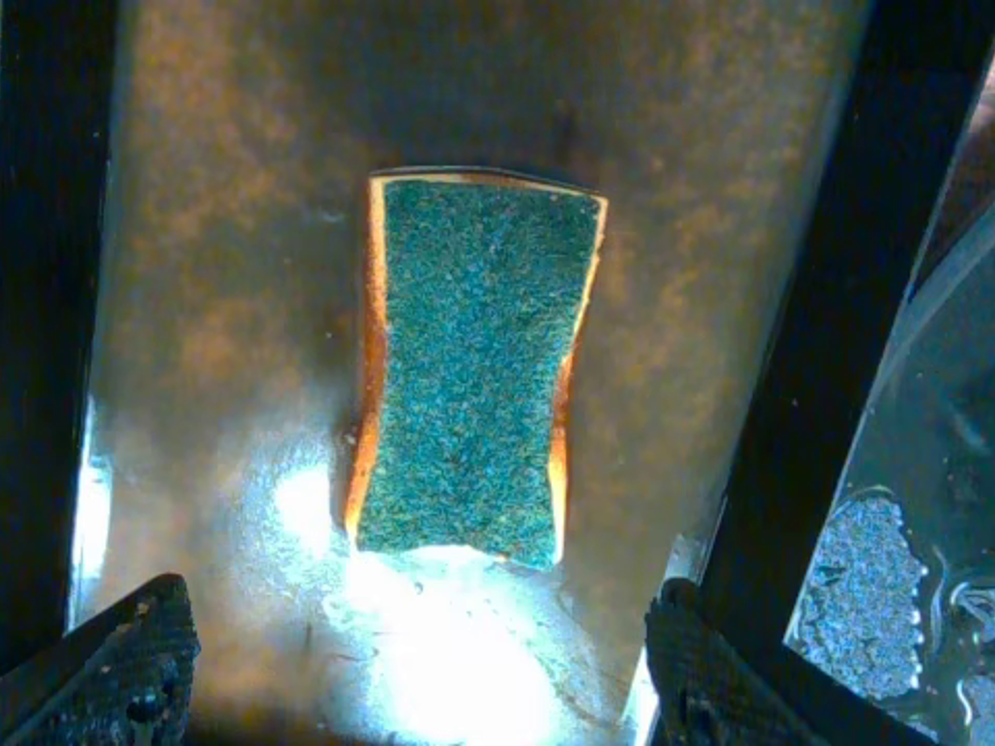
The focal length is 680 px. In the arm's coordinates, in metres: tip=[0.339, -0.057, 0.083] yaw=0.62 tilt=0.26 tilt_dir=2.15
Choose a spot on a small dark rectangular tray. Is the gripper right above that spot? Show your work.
Small dark rectangular tray: pixel (212, 311)
Spot straight below the gripper: (415, 469)
Error right in the picture ~ -0.054 m
Error up in the picture ~ 0.033 m
Picture right, in the arm's axes = (cos(yaw), sin(yaw)) = (cos(0.62), sin(0.62)) = (0.814, 0.581)
Picture up, in the arm's axes = (-sin(yaw), cos(yaw)) = (-0.581, 0.814)
Move = error right * picture right + error up * picture up = -0.054 * (0.814, 0.581) + 0.033 * (-0.581, 0.814) = (-0.063, -0.005) m
Target = tip + move = (0.339, -0.057) + (-0.063, -0.005) = (0.276, -0.062) m
Distance to move = sqrt((-0.063)**2 + (-0.005)**2) = 0.063 m
Lined up (within 0.02 m)? 0.063 >= 0.02, so no
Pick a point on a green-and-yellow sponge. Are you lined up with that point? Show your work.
Green-and-yellow sponge: pixel (467, 363)
Spot straight below the gripper: (415, 469)
Error right in the picture ~ 0.011 m
Error up in the picture ~ 0.025 m
Picture right, in the arm's axes = (cos(yaw), sin(yaw)) = (cos(0.62), sin(0.62)) = (0.814, 0.581)
Picture up, in the arm's axes = (-sin(yaw), cos(yaw)) = (-0.581, 0.814)
Move = error right * picture right + error up * picture up = 0.011 * (0.814, 0.581) + 0.025 * (-0.581, 0.814) = (-0.006, 0.027) m
Target = tip + move = (0.339, -0.057) + (-0.006, 0.027) = (0.333, -0.030) m
Distance to move = sqrt((-0.006)**2 + 0.027**2) = 0.028 m
Lined up (within 0.02 m)? 0.028 >= 0.02, so no
